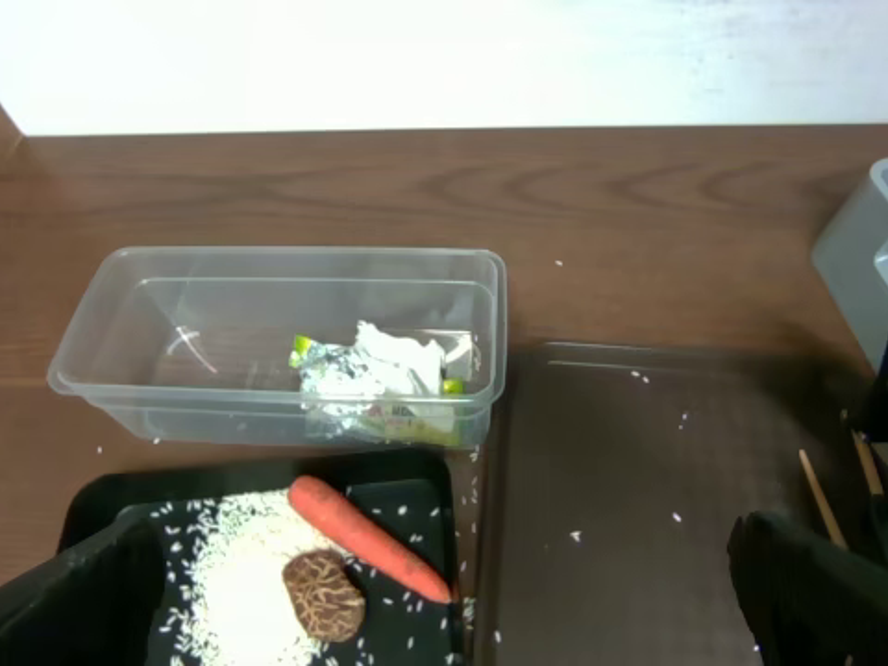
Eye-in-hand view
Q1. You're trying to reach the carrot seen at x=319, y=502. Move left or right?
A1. Left

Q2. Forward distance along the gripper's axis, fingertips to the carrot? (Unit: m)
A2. Approximately 0.257 m

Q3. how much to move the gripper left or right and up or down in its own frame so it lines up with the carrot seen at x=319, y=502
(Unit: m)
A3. 0.091 m to the left, then 0.220 m down

